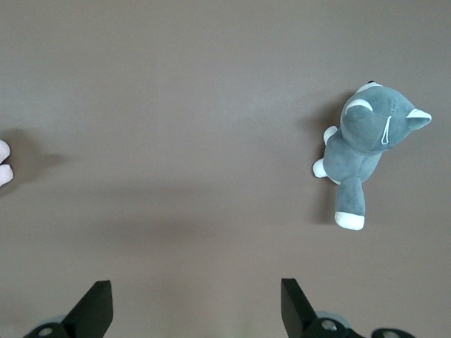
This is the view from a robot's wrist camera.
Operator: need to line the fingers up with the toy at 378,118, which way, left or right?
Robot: Right
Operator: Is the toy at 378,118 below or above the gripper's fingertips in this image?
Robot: Above
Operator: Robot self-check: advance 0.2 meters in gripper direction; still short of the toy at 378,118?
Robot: Yes
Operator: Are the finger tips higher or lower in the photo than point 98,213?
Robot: Lower
